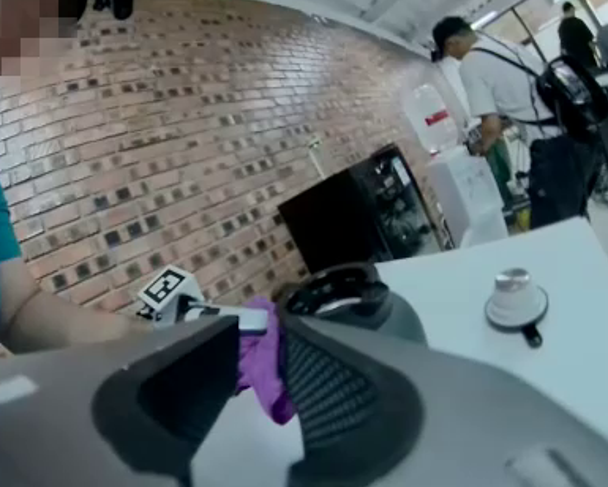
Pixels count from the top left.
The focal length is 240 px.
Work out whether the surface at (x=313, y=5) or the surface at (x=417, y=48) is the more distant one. The surface at (x=417, y=48)
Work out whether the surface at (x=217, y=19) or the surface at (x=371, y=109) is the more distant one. The surface at (x=371, y=109)
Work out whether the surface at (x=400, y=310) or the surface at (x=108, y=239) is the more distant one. The surface at (x=108, y=239)
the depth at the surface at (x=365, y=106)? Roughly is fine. 1.6 m
